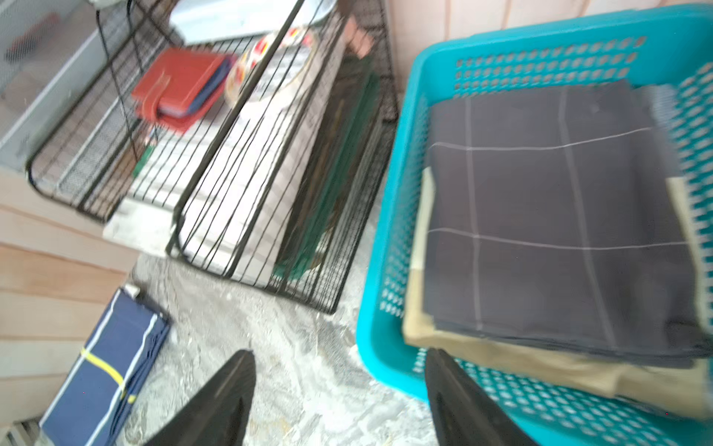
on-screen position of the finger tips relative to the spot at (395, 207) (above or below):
below
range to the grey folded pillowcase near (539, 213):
23.0 cm
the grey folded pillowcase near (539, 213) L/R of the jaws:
right
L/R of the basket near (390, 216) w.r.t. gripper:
right
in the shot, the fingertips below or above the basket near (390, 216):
below
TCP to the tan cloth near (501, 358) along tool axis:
7.9 cm
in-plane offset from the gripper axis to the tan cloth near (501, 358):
right by 13.0 cm, then down by 10.4 cm
